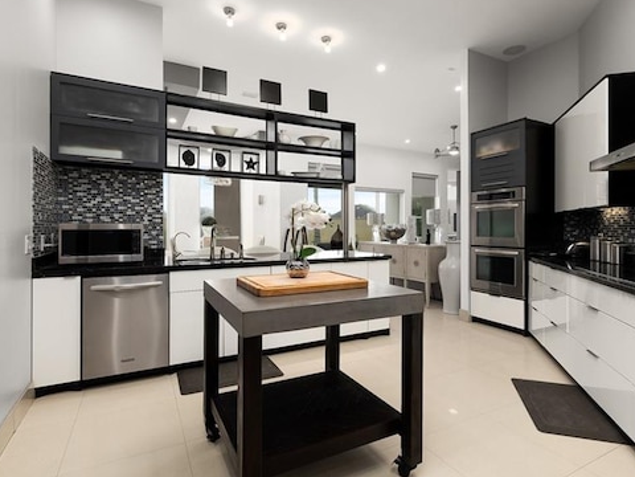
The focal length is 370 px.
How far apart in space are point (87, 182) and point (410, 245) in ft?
14.5

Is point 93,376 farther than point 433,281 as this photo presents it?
No

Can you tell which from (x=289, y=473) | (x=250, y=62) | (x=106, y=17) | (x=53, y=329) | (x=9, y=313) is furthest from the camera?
(x=250, y=62)

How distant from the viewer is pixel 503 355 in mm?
3269

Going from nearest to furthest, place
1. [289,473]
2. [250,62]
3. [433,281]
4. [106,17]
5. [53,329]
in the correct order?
[289,473] → [53,329] → [106,17] → [250,62] → [433,281]

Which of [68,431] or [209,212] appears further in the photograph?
[209,212]

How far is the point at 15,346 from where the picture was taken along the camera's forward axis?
2.18 metres

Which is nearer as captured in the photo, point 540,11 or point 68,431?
point 68,431

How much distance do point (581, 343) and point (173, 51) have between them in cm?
497

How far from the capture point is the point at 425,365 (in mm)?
3054

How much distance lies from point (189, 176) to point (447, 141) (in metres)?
6.60

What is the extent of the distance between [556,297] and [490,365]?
78 cm

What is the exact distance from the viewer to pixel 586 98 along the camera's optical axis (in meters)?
3.04

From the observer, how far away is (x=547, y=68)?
13.8 ft

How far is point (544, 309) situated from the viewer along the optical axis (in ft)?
10.6

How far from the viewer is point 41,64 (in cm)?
267

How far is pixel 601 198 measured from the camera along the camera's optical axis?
281cm

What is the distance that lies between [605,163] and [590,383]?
4.95ft

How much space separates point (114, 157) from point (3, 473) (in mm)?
2252

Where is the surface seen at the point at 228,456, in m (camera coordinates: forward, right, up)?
(1.82, -0.43, -1.05)

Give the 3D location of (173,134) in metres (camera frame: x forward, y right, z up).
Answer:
(3.40, -1.31, 0.96)

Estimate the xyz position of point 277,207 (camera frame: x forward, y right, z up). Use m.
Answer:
(4.20, -0.45, 0.36)

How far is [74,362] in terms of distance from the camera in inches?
105
